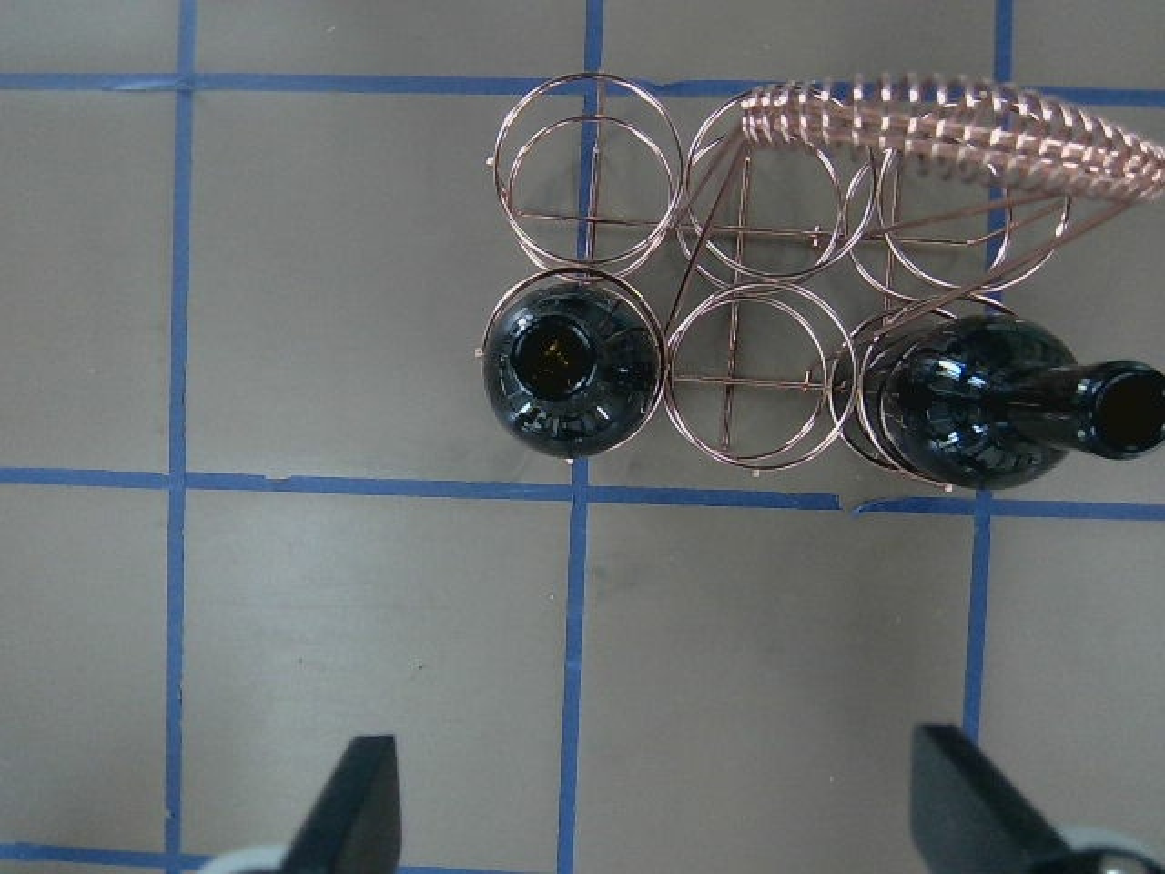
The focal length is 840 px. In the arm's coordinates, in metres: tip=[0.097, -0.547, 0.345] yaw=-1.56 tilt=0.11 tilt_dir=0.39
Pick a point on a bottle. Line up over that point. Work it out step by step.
Bottle: at (980, 401)
Where the gripper would land: (634, 541)
Gap right in the picture ≈ 0.129 m
Gap up in the picture ≈ 0.073 m
Picture right, in the arm's axes = (cos(yaw), sin(yaw)) = (cos(-1.56), sin(-1.56)) = (0.011, -1.000)
Picture up, in the arm's axes = (-sin(yaw), cos(yaw)) = (1.000, 0.011)
Move = gap right × picture right + gap up × picture up = 0.129 × (0.011, -1.000) + 0.073 × (1.000, 0.011) = (0.074, -0.128) m
New position = tip + move = (0.097, -0.547) + (0.074, -0.128) = (0.171, -0.675) m
Distance to move = √(0.074² + (-0.128)²) = 0.148 m
Lined up to begin with (within 0.02 m)? 0.148 ≥ 0.02, so no
